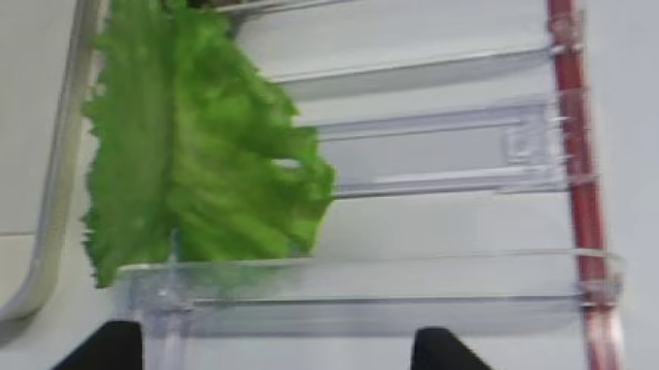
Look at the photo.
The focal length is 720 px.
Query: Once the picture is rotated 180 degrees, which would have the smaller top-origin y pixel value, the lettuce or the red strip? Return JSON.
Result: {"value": "the red strip"}
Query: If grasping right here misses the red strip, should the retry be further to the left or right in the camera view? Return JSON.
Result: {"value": "right"}
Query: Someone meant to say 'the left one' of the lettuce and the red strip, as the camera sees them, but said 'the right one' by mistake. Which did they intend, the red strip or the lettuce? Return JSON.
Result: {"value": "the lettuce"}
